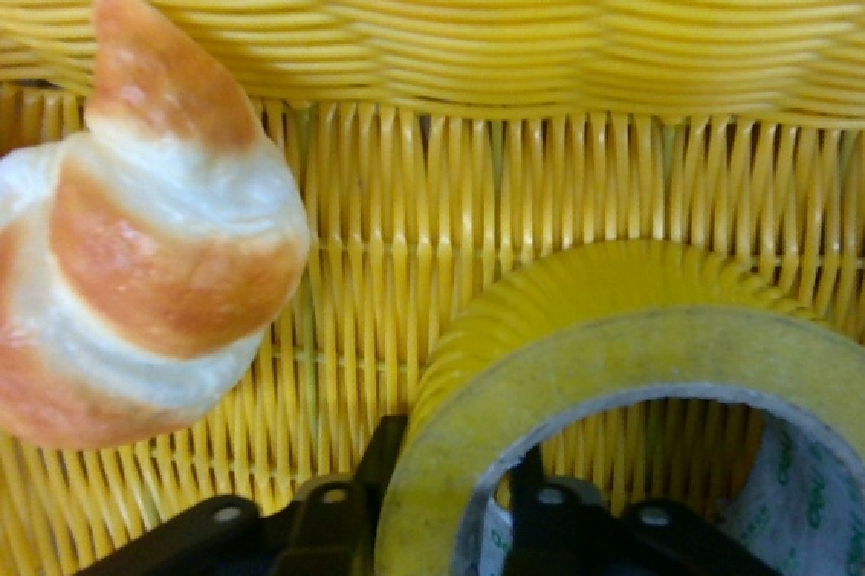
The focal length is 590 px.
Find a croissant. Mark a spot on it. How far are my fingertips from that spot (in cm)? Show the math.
Where the fingertips would meet: pixel (456, 474), depth: about 16.4 cm
Croissant: pixel (145, 237), depth: about 9.9 cm
Forward = object depth - fingertip depth = 9.9 - 16.4 = -6.5 cm
Right of the fingertips: about -4.8 cm
Down from the fingertips: about -6.4 cm
Distance = sqrt(forward^2 + right^2 + down^2) = sqrt((-6.5)^2 + (-4.8)^2 + (-6.4)^2) = 10.3 cm
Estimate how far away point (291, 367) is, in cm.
15.6
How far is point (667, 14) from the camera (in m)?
0.102
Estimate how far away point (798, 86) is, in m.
0.123
